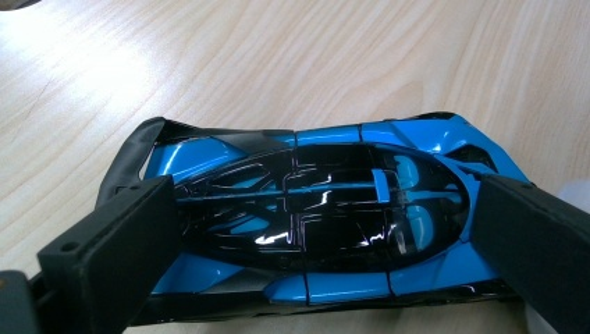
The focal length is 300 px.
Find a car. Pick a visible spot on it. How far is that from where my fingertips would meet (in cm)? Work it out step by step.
Where the fingertips would meet: at (321, 187), depth: about 11.4 cm
Car: at (326, 212), depth: about 8.3 cm
Ahead = object depth - fingertip depth = 8.3 - 11.4 = -3.1 cm
Right of the fingertips: about -0.1 cm
Down from the fingertips: about 0.5 cm
Distance = sqrt(ahead^2 + right^2 + down^2) = sqrt((-3.1)^2 + (-0.1)^2 + 0.5^2) = 3.1 cm
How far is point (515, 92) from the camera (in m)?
0.152
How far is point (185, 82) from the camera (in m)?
0.165
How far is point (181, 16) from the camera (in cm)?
19.4
